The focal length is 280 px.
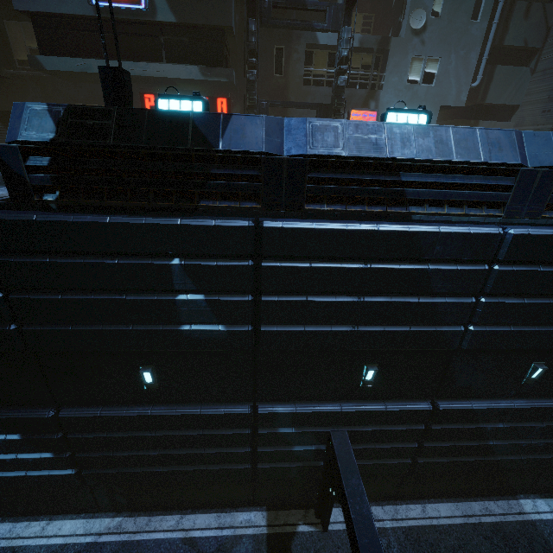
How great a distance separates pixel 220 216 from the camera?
6.48m

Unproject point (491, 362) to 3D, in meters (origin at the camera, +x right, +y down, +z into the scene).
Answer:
(6.75, 2.70, 8.69)

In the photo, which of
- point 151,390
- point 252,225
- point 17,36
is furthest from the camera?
point 17,36

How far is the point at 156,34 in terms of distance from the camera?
40.4 ft

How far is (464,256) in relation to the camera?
682cm

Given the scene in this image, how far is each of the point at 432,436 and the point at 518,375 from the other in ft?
11.5

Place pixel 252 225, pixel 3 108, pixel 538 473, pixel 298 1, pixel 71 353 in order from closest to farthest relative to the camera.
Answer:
pixel 252 225 < pixel 71 353 < pixel 538 473 < pixel 298 1 < pixel 3 108

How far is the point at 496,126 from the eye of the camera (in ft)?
61.0

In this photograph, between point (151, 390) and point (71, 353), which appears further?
point (151, 390)

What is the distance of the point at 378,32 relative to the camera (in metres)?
18.3

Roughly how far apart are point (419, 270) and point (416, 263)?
0.63 ft

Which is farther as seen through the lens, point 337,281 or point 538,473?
point 538,473

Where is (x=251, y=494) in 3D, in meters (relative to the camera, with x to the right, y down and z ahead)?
(-0.98, 8.69, 11.01)

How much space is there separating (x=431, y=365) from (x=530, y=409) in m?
4.37

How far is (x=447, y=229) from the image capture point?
6531mm

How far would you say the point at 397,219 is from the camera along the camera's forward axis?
22.2 feet

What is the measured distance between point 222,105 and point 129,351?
14.3m

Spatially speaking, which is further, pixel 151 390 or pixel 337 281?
pixel 151 390

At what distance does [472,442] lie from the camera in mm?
10117

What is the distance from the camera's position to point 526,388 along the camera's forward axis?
9297 millimetres

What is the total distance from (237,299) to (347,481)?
6.13 metres

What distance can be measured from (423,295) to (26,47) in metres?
22.1

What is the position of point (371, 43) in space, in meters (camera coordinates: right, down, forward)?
(5.16, -12.71, 15.09)
